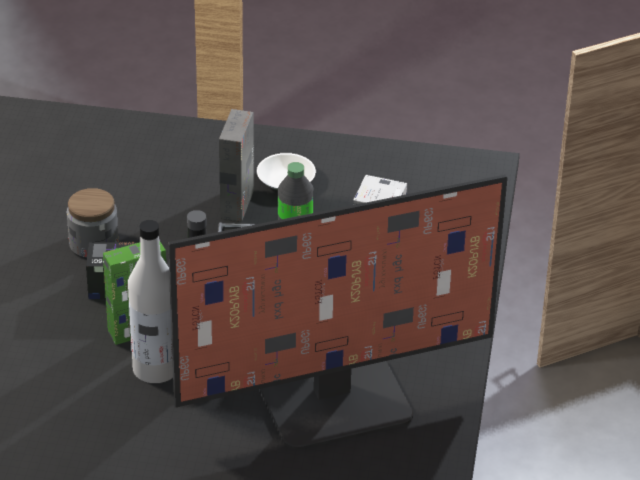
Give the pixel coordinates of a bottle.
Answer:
(150, 310)

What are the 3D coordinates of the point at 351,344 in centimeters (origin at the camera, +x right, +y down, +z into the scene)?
(5.0, 16.5, 325.2)

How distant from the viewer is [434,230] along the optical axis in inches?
124.30

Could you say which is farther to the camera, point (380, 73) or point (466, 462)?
point (380, 73)

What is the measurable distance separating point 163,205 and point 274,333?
612 millimetres

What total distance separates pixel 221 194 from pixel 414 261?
0.580m

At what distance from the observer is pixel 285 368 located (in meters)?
3.237

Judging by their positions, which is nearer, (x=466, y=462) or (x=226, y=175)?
(x=466, y=462)

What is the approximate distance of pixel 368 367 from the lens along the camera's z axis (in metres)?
3.381

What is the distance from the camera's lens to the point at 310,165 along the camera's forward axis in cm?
378.0

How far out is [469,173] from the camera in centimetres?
380.4

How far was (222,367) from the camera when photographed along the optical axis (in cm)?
319.0

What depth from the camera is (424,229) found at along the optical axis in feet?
10.331

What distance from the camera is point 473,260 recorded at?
3225 millimetres

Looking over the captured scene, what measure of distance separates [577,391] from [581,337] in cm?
13.3

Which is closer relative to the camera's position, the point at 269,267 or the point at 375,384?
the point at 269,267

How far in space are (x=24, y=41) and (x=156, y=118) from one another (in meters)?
1.857

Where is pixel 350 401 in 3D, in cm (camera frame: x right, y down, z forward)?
(4.9, 26.1, 331.9)

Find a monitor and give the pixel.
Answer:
(334,306)
